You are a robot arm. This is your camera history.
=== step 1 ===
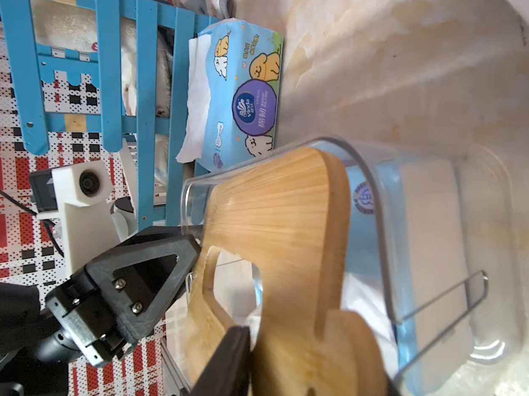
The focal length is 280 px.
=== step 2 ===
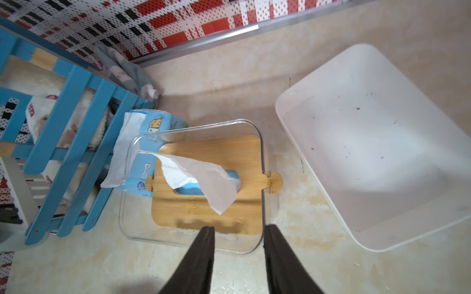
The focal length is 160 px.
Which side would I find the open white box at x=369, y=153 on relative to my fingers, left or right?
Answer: right
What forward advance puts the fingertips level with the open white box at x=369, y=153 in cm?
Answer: 12.6cm
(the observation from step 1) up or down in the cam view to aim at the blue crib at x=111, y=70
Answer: up
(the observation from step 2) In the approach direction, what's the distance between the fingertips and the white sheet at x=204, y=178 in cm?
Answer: 6.8cm
